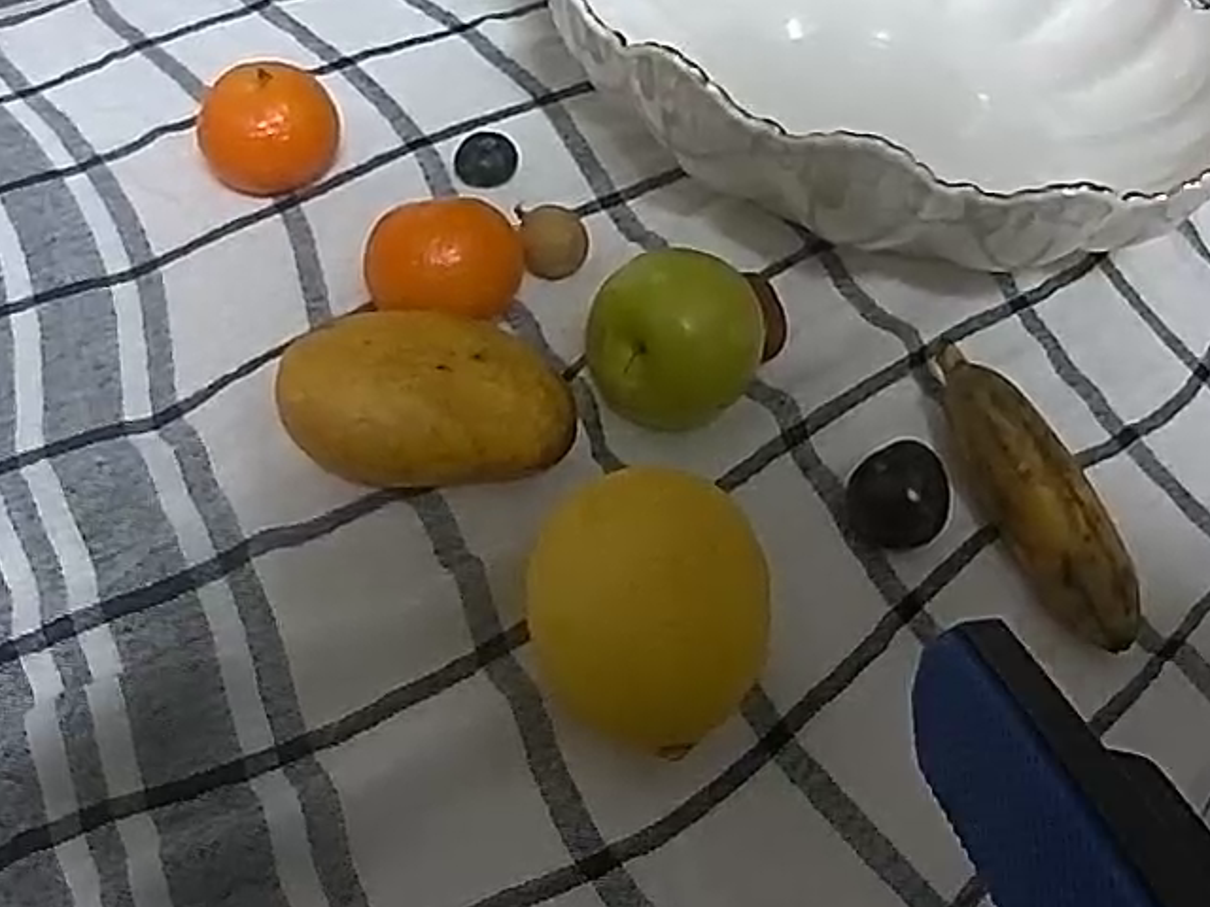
Does a push to the right in the image carry the mango away from or toward the spotted banana? toward
With image x growing to the right, if the target is the mango and the gripper is at the green apple, is the error (target x minus gripper x) negative or positive? negative
If the arms must not cross, with one working from the image's left and the other from its right, which object goes to the right arm, the dark round fruit at (891, 494) or the green apple? the dark round fruit
If the checked cloth at (263, 906) were pushed to the left in the image, would it end up nearer the photo's centre? no
If someone pokes the left side of the lemon from the camera's perspective, does it slide farther or closer with respect to the spotted banana? closer
